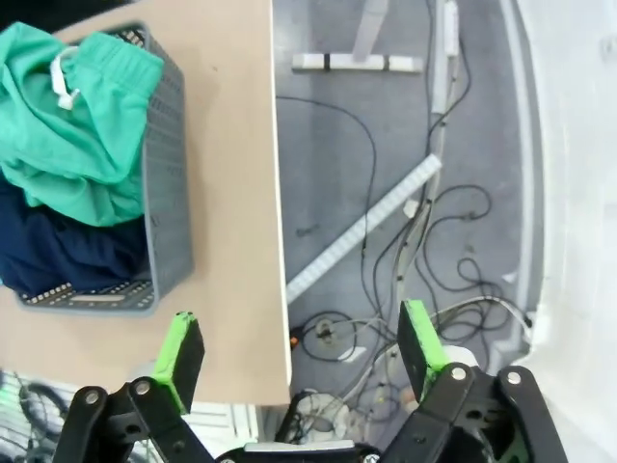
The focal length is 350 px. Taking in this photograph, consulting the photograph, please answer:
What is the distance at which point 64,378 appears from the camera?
1.496 ft

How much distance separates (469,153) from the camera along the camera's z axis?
1.096 metres

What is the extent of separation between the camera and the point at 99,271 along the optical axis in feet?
1.209

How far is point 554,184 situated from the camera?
98.5 centimetres

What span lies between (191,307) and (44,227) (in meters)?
0.223

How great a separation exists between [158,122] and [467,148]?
41.12 inches

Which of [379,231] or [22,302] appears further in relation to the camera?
[379,231]

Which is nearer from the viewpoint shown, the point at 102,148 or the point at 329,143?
the point at 102,148

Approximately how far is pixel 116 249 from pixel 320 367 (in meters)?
1.001

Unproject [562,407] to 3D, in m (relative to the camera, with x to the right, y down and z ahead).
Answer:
(0.885, 0.602, 0.907)

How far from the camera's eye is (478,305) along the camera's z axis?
1.153 meters

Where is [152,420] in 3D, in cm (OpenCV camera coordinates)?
(-4.3, 4.9, 7.8)

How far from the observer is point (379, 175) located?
110.1 cm

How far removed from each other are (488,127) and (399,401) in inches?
42.69

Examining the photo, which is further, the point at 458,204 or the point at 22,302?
the point at 458,204

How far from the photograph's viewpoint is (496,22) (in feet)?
3.446

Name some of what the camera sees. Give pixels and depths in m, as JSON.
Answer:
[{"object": "strip", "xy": [366, 222], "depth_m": 1.105}]

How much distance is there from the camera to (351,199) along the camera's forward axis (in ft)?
3.631
